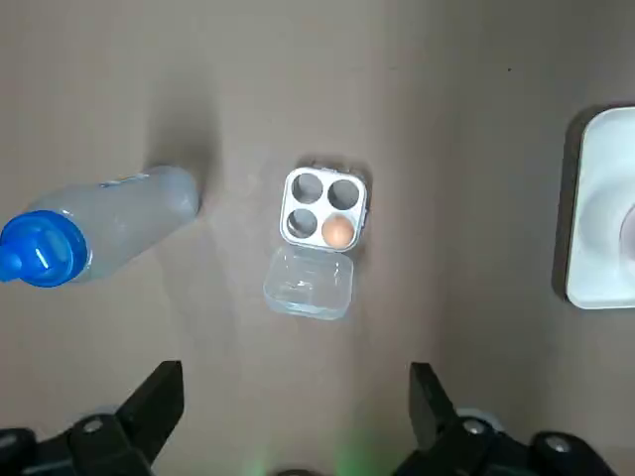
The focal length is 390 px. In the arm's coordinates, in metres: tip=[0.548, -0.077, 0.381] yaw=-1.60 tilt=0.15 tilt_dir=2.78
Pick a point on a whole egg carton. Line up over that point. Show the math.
Whole egg carton: pixel (325, 205)
Going straight down, the gripper lands at: (330, 210)
Error right in the image ≈ -0.005 m
Error up in the image ≈ 0.006 m
Image right, in the arm's axes = (cos(yaw), sin(yaw)) = (cos(-1.60), sin(-1.60)) = (-0.029, -1.000)
Image up, in the arm's axes = (-sin(yaw), cos(yaw)) = (1.000, -0.029)
Move = error right × image right + error up × image up = -0.005 × (-0.029, -1.000) + 0.006 × (1.000, -0.029) = (0.006, 0.005) m
New position = tip + move = (0.548, -0.077) + (0.006, 0.005) = (0.554, -0.072) m
Distance to move = √(0.006² + 0.005²) = 0.008 m
Lined up before moving (within 0.02 m)? 0.008 < 0.02, so yes
